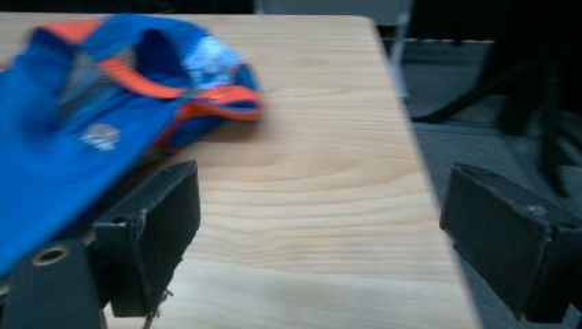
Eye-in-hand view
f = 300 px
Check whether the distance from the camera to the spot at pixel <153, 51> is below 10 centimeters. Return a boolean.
false

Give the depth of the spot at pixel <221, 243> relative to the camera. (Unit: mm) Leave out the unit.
151

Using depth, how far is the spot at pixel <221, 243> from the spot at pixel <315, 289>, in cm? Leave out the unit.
5.2

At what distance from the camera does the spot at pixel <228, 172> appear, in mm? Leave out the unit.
192

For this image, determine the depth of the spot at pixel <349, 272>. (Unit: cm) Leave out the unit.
13.8

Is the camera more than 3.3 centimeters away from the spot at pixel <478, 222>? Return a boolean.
true

